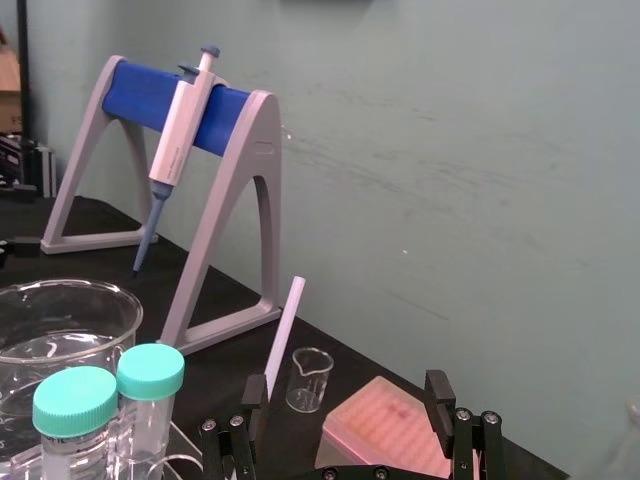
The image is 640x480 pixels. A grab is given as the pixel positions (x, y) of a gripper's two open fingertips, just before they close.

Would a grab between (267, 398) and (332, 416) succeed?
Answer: No

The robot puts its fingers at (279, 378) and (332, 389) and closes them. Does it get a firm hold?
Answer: Yes

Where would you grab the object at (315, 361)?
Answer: [[276, 376], [336, 392]]

